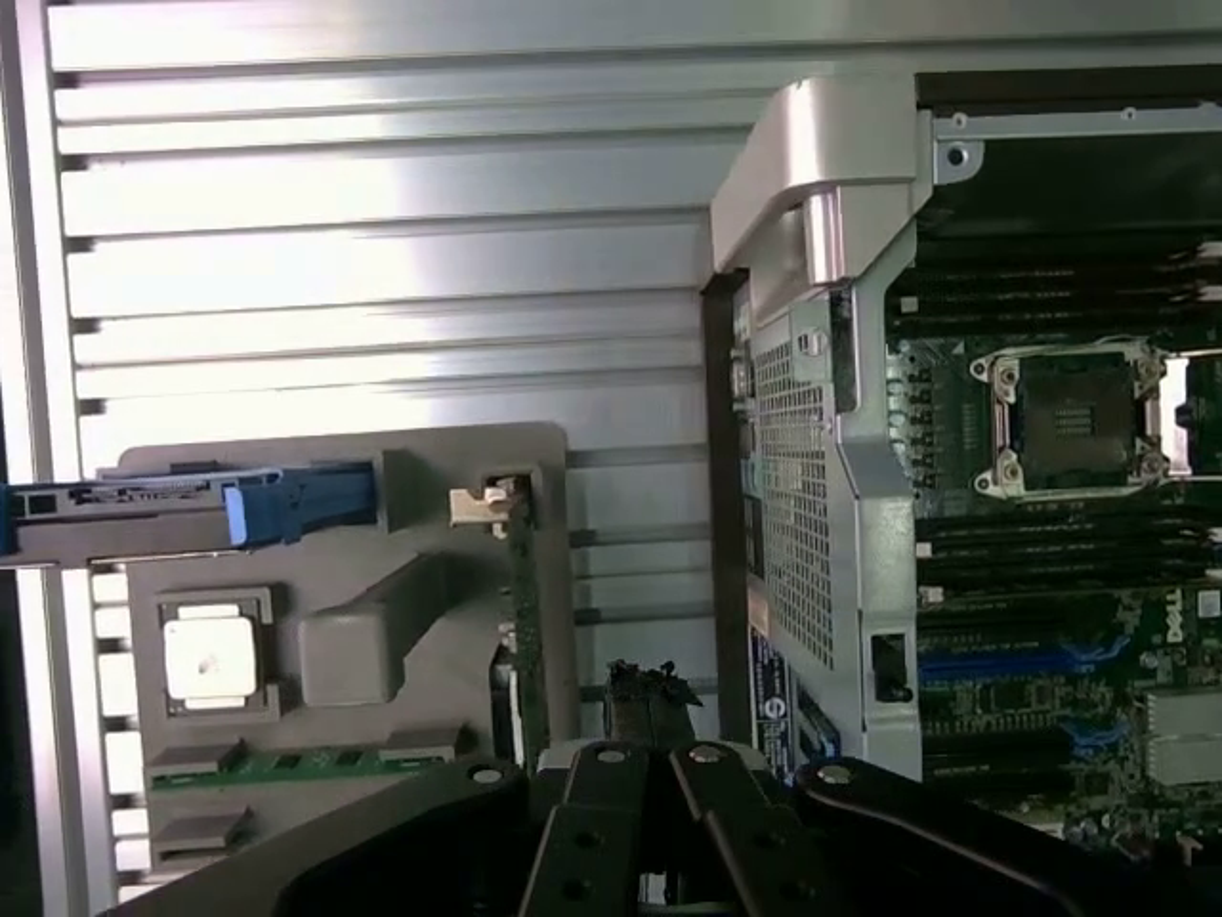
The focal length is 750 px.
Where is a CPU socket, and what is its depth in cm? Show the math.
Location: (1075, 409)
Edges: (993, 423), (1157, 417)
Size in pixels = √((1157 − 993)² + (423 − 417)²) = 164 px
Actual size ≈ 8.0 cm
Depth = focal length × actual size ÷ size in pixels = 750 × 8.0 ÷ 164 = 36.6 cm
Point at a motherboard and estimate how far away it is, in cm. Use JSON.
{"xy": [1054, 373], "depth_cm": 36.2}
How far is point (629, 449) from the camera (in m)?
0.377
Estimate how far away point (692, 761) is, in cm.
10.8
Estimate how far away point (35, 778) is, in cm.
37.3
